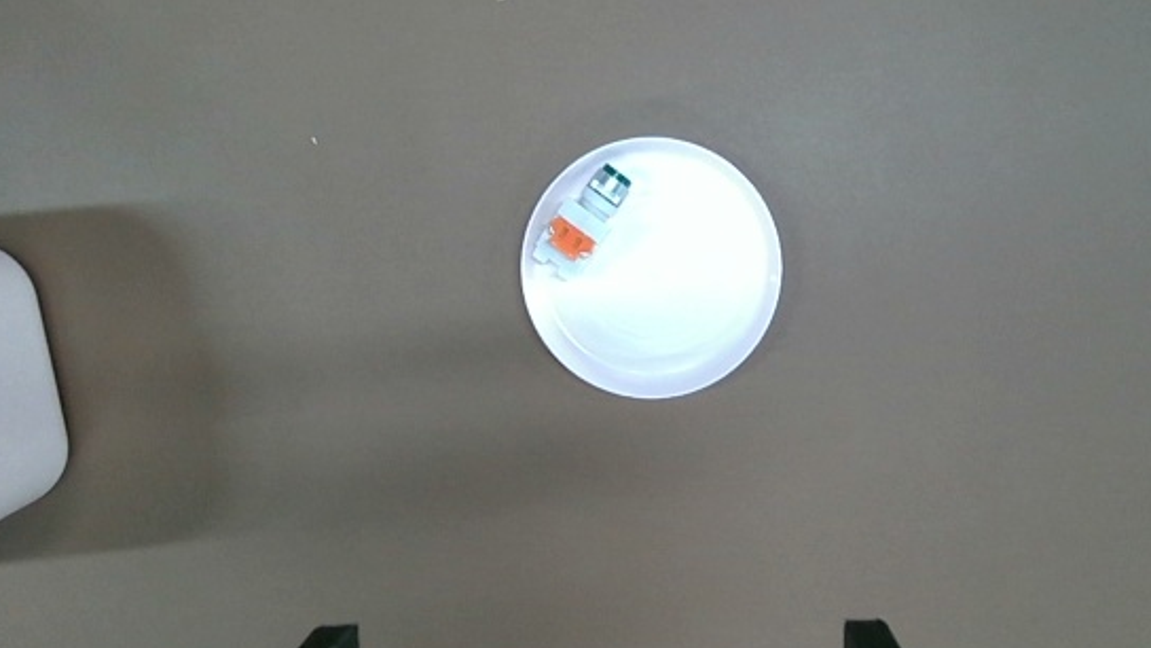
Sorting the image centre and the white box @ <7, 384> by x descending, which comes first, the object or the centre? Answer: The centre
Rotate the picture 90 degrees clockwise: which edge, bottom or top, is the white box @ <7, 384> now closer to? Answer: Top
